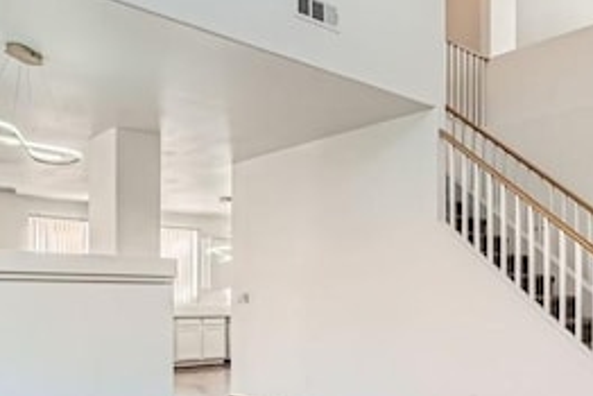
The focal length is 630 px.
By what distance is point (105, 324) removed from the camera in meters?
6.63

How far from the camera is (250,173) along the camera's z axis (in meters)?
8.09

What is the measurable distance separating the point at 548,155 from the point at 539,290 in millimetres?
2163

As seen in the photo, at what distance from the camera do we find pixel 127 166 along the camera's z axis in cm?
725

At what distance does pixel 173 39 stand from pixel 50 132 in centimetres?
339

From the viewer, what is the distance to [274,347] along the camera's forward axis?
7265 millimetres

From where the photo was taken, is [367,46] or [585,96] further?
[585,96]

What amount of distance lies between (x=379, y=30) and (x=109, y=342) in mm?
4005

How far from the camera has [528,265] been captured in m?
5.24

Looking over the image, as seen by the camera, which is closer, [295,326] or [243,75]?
[243,75]

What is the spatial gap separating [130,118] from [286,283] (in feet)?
7.64

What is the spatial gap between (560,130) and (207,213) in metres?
7.75

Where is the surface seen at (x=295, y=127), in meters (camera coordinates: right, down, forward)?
(0.04, -0.67, 6.70)

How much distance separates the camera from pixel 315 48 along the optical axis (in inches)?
201

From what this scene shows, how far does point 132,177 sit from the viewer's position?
7.27 metres

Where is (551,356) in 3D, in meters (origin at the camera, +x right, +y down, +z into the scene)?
(1.93, 1.19, 4.43)

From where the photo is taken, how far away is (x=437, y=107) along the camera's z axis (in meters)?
5.92

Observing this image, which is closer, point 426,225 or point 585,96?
point 426,225

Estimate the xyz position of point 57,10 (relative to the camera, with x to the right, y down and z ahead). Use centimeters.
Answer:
(-141, -110, 440)

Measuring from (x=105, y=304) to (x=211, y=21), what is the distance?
3342 mm

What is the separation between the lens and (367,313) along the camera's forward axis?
20.1 feet
